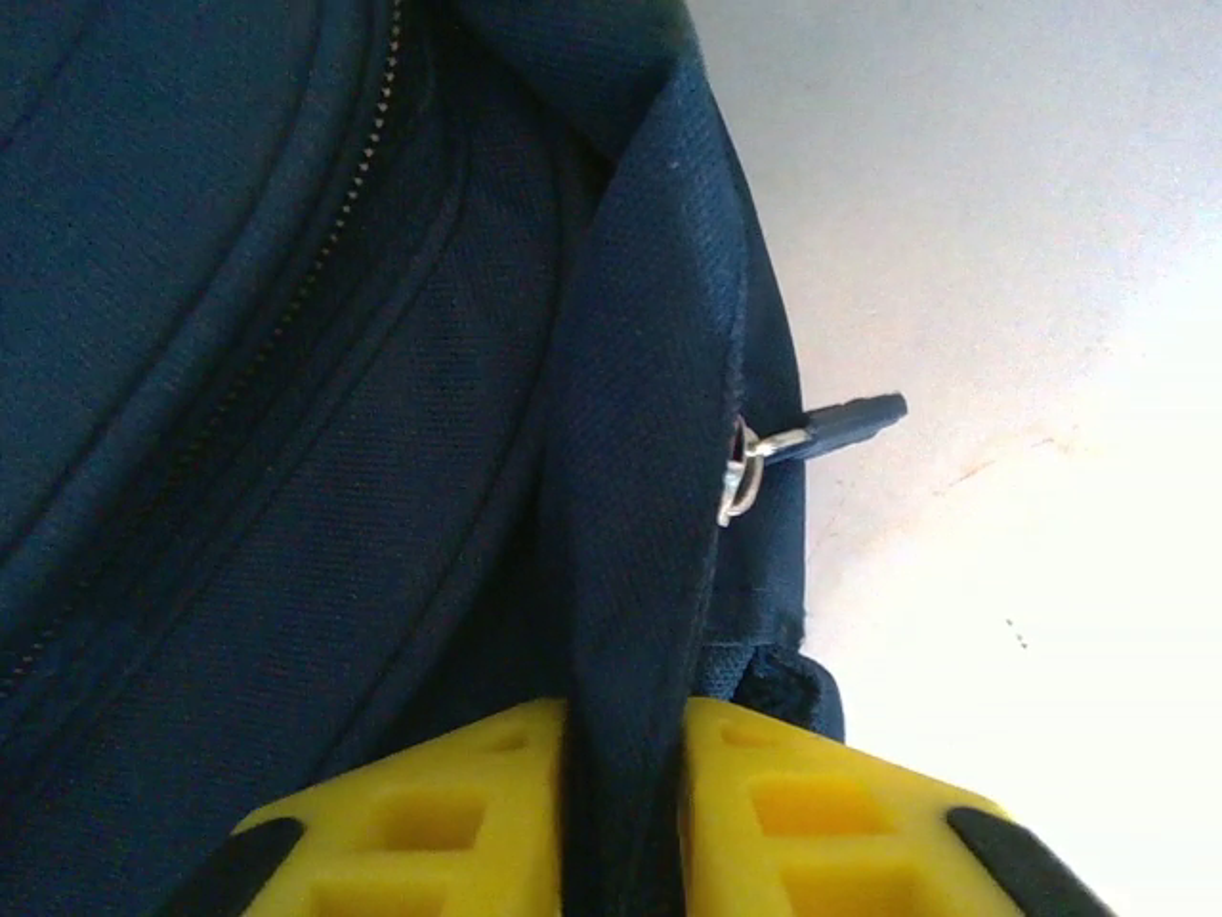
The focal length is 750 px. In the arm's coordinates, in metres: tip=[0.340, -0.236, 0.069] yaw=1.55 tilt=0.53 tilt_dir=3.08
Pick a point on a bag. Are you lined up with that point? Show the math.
Bag: pixel (392, 319)
Going straight down, the gripper lands at: (624, 736)
Offset right in the image ≈ -0.034 m
Offset up in the image ≈ 0.058 m
Image right, in the arm's axes = (cos(yaw), sin(yaw)) = (cos(1.55), sin(1.55)) = (0.021, 1.000)
Image up, in the arm's axes = (-sin(yaw), cos(yaw)) = (-1.000, 0.021)
Move = offset right × image right + offset up × image up = -0.034 × (0.021, 1.000) + 0.058 × (-1.000, 0.021) = (-0.059, -0.033) m
New position = tip + move = (0.340, -0.236) + (-0.059, -0.033) = (0.281, -0.269) m
Distance to move = √((-0.059)² + (-0.033)²) = 0.068 m
Lined up (within 0.02 m)? 0.068 ≥ 0.02, so no
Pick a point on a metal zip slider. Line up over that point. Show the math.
Metal zip slider: pixel (833, 428)
Going straight down, the gripper lands at: (624, 736)
Offset right in the image ≈ 0.034 m
Offset up in the image ≈ 0.041 m
Image right, in the arm's axes = (cos(yaw), sin(yaw)) = (cos(1.55), sin(1.55)) = (0.021, 1.000)
Image up, in the arm's axes = (-sin(yaw), cos(yaw)) = (-1.000, 0.021)
Move = offset right × image right + offset up × image up = 0.034 × (0.021, 1.000) + 0.041 × (-1.000, 0.021) = (-0.040, 0.035) m
New position = tip + move = (0.340, -0.236) + (-0.040, 0.035) = (0.300, -0.201) m
Distance to move = √((-0.040)² + 0.035²) = 0.053 m
Lined up before moving (within 0.02 m)? 0.053 ≥ 0.02, so no
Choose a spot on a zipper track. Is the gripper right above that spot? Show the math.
Zipper track: pixel (23, 660)
Going straight down, the gripper lands at: (624, 736)
Offset right in the image ≈ -0.083 m
Offset up in the image ≈ 0.008 m
Image right, in the arm's axes = (cos(yaw), sin(yaw)) = (cos(1.55), sin(1.55)) = (0.021, 1.000)
Image up, in the arm's axes = (-sin(yaw), cos(yaw)) = (-1.000, 0.021)
Move = offset right × image right + offset up × image up = -0.083 × (0.021, 1.000) + 0.008 × (-1.000, 0.021) = (-0.010, -0.083) m
New position = tip + move = (0.340, -0.236) + (-0.010, -0.083) = (0.330, -0.319) m
Distance to move = √((-0.010)² + (-0.083)²) = 0.084 m
Lined up (within 0.02 m)? 0.084 ≥ 0.02, so no
